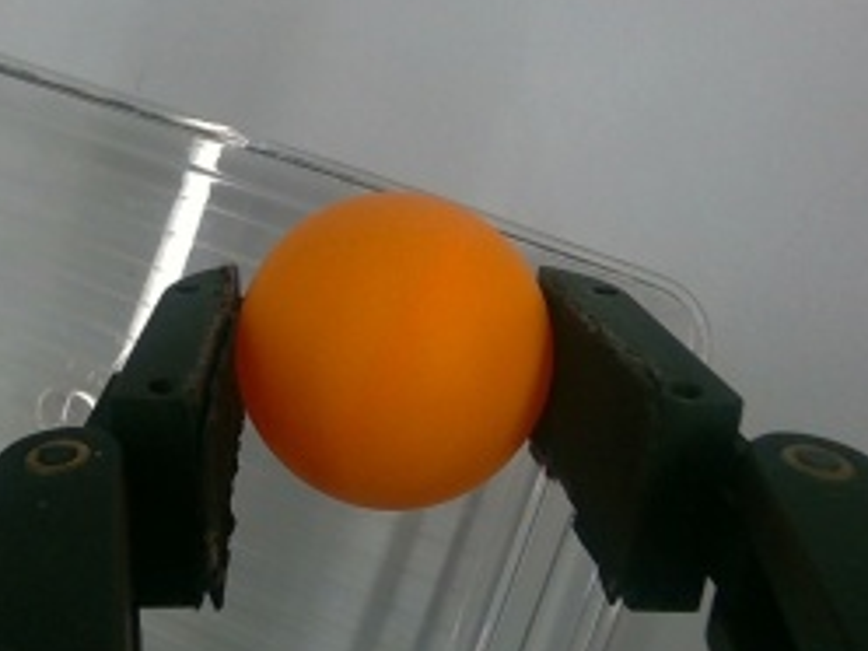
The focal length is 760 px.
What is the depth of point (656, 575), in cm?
6.6
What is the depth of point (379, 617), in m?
0.200
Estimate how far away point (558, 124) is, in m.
0.195
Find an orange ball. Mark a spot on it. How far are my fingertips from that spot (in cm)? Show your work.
Where the fingertips would meet: at (386, 330), depth ≈ 11.4 cm
Orange ball: at (390, 341), depth ≈ 7.5 cm
Forward = object depth - fingertip depth = 7.5 - 11.4 = -3.9 cm
Right of the fingertips ≈ -0.3 cm
Down from the fingertips ≈ -0.1 cm
Distance = √(forward² + right² + down²) = √((-3.9)² + (-0.3)² + (-0.1)²) = 3.9 cm
